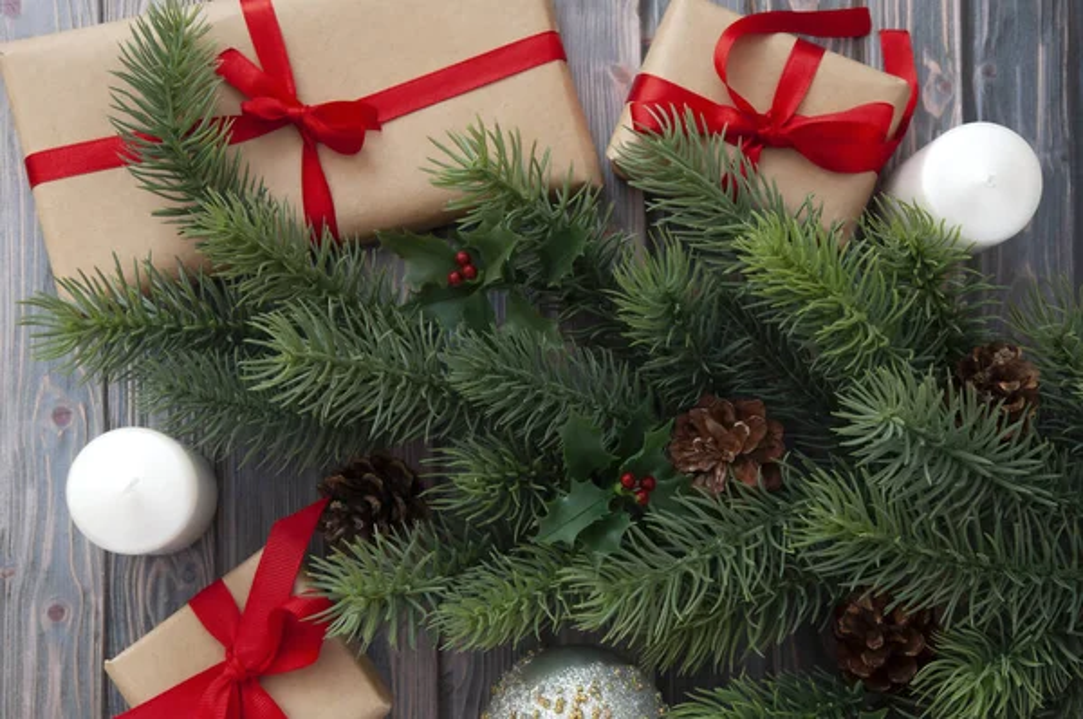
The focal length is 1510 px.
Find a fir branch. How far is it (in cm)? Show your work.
Pixel: (699, 582)
Edges: (574, 606), (796, 566)
Apparent span = √((796 - 574)² + (606 - 566)²) = 226 px
Actual span ≈ 9.1 cm
Depth = focal length · actual span / apparent span = 1510 · 9.1 / 226 = 60.8 cm
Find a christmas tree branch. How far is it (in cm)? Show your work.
Pixel: (136, 318)
Edges: (24, 324), (251, 308)
Apparent span = √((251 - 24)² + (324 - 308)²) = 228 px
Actual span ≈ 10.0 cm
Depth = focal length · actual span / apparent span = 1510 · 10.0 / 228 = 66.2 cm
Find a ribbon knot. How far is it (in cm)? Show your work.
Pixel: (795, 84)
Edges: (629, 98), (914, 94)
Apparent span = √((914 - 629)² + (98 - 94)²) = 285 px
Actual span ≈ 13.9 cm
Depth = focal length · actual span / apparent span = 1510 · 13.9 / 285 = 73.6 cm
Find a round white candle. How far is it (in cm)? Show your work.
Pixel: (141, 494)
Edges: (67, 481), (215, 504)
Apparent span = √((215 - 67)² + (504 - 481)²) = 150 px
Actual span ≈ 7.0 cm
Depth = focal length · actual span / apparent span = 1510 · 7.0 / 150 = 70.5 cm
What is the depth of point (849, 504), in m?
0.56
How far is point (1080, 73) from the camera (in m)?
0.82
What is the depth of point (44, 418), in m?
0.79
